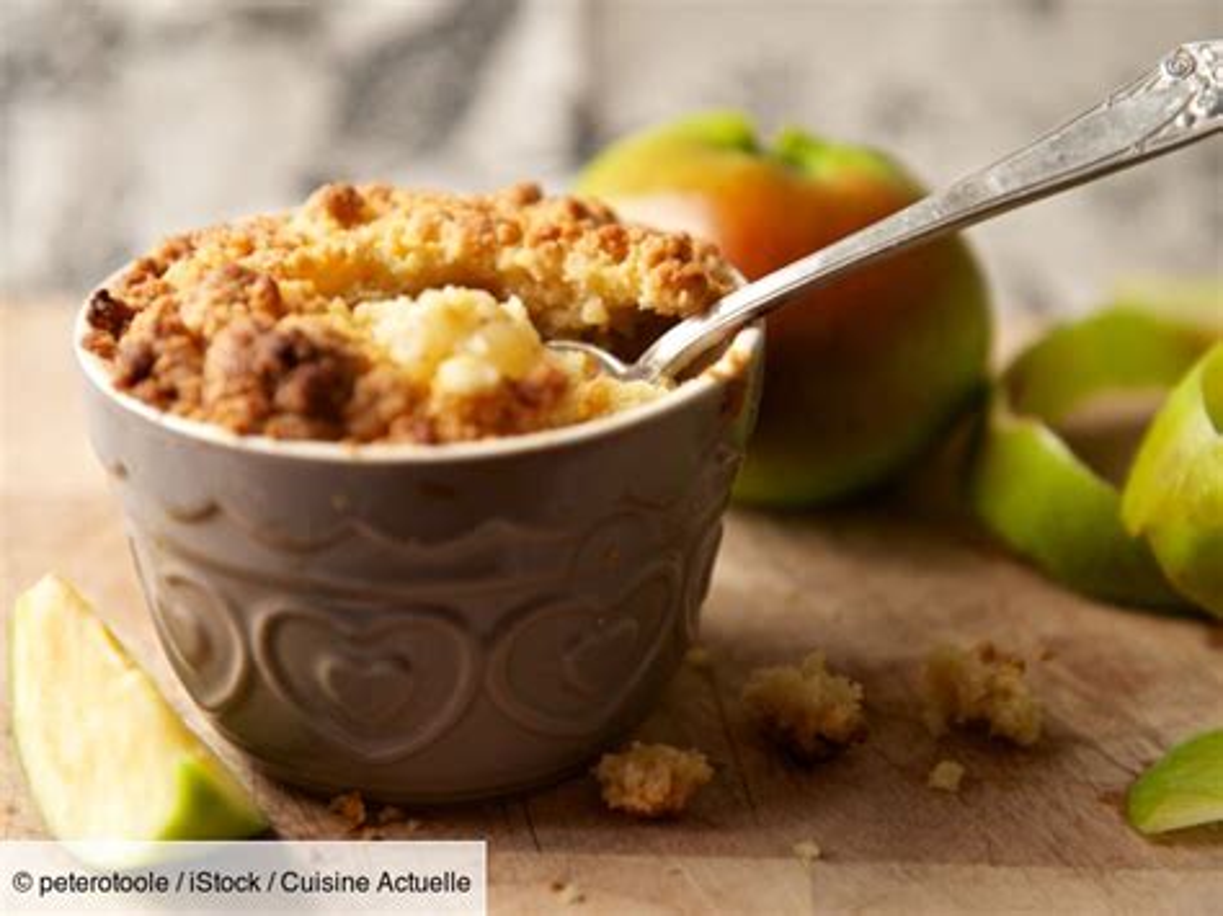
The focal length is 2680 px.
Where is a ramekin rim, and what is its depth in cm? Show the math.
Pixel: (408, 447)
Endpoints: (104, 396), (749, 370)
Apparent size = √((749 - 104)² + (396 - 370)²) = 646 px
Physical size ≈ 8.6 cm
Distance from the camera = focal length · physical size / apparent size = 2680 · 8.6 / 646 = 35.7 cm
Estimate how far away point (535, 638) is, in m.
0.371
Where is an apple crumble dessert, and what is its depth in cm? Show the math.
Pixel: (401, 313)
Endpoints: (86, 344), (731, 287)
Apparent size = √((731 - 86)² + (344 - 287)²) = 648 px
Physical size ≈ 9.2 cm
Distance from the camera = focal length · physical size / apparent size = 2680 · 9.2 / 648 = 38.0 cm
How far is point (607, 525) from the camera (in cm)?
36.8
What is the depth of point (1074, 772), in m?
0.400
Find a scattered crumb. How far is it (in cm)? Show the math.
Pixel: (806, 708)
Endpoints: (744, 687), (865, 728)
Apparent size = √((865 - 744)² + (728 - 687)²) = 128 px
Physical size ≈ 1.9 cm
Distance from the camera = focal length · physical size / apparent size = 2680 · 1.9 / 128 = 39.8 cm
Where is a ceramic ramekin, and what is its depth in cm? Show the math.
Pixel: (427, 584)
Endpoints: (148, 599), (710, 568)
Apparent size = √((710 - 148)² + (599 - 568)²) = 563 px
Physical size ≈ 7.8 cm
Distance from the camera = focal length · physical size / apparent size = 2680 · 7.8 / 563 = 37.1 cm
